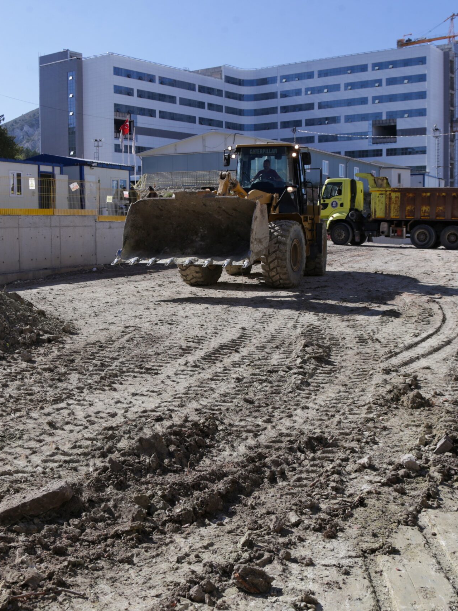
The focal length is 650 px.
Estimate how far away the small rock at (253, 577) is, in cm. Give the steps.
Edge pixels: (232, 573), (271, 586)
Real size ≈ 20.1 cm
Apparent size = √((271 - 232)² + (586 - 573)²) = 41 px
Distance from the camera = focal length × real size / apparent size = 650 × 20.1 / 41 = 318.7 cm
